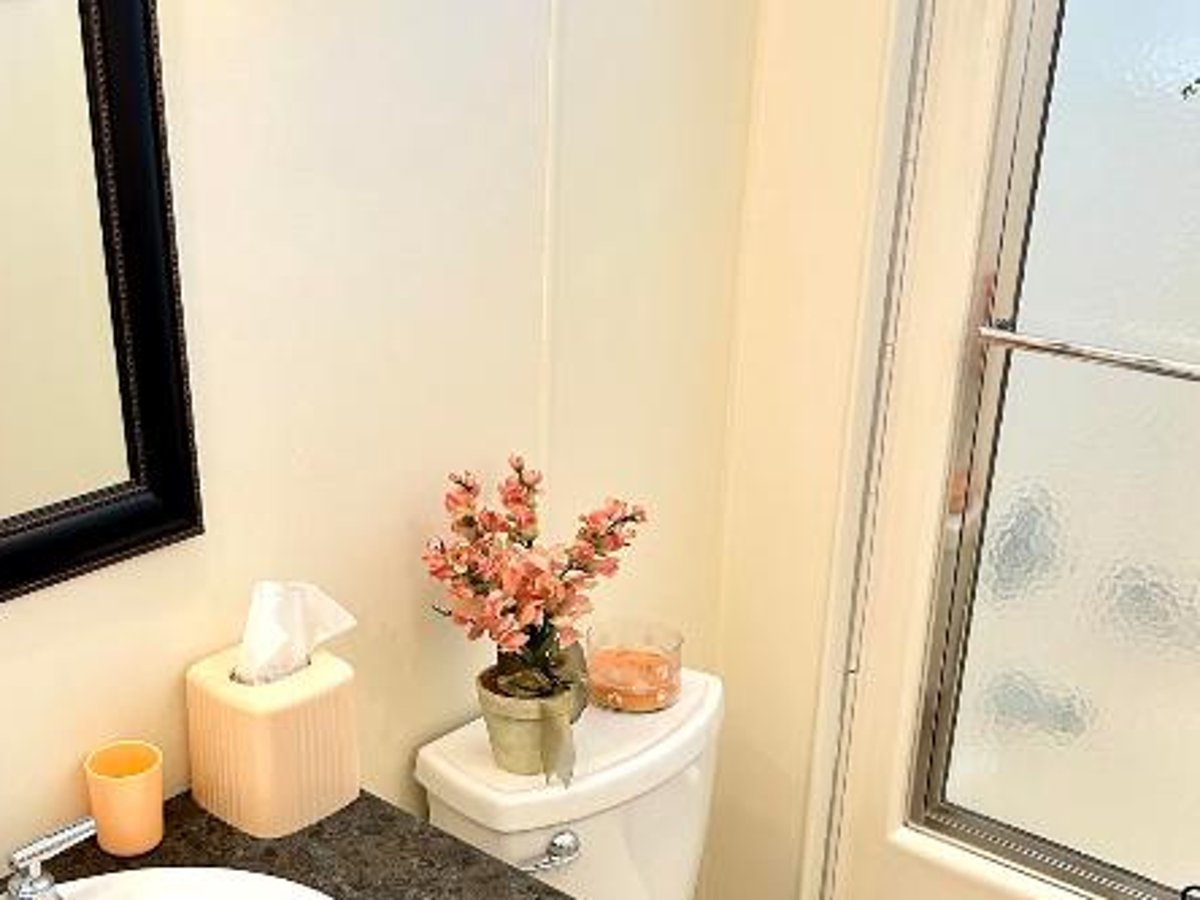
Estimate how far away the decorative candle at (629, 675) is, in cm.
189.3
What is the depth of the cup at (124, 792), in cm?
143.2
